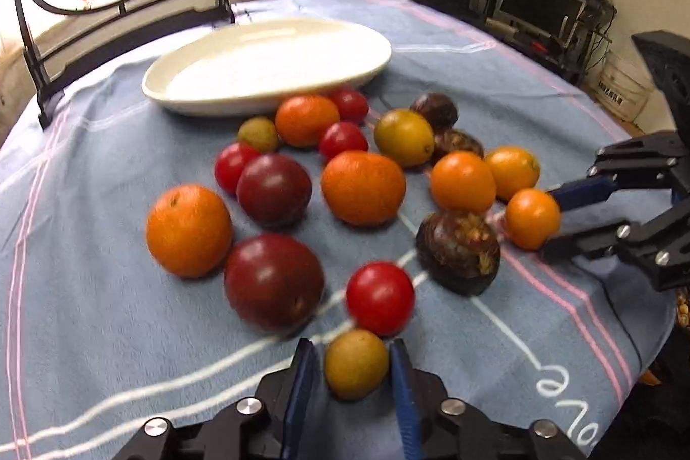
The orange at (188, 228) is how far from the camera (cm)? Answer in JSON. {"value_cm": 12.4}
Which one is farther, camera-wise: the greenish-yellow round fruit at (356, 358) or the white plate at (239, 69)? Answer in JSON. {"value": "white plate"}
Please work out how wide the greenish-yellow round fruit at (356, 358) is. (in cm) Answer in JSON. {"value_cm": 2.6}
